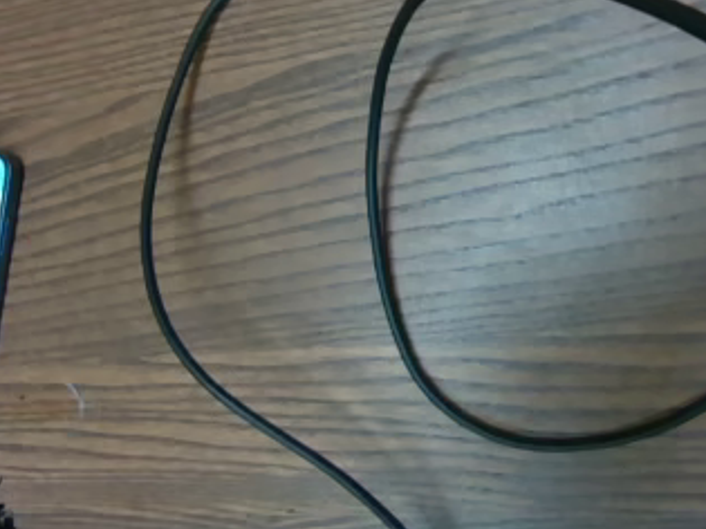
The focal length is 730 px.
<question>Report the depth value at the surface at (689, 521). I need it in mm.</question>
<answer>263 mm</answer>
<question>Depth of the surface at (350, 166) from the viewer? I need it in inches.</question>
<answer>11.8 in</answer>
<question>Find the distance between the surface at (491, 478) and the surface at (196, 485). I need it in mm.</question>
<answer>134 mm</answer>
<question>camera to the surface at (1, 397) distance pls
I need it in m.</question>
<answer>0.363 m</answer>
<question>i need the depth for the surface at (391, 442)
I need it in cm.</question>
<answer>29.9 cm</answer>
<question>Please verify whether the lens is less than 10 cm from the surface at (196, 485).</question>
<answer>No</answer>
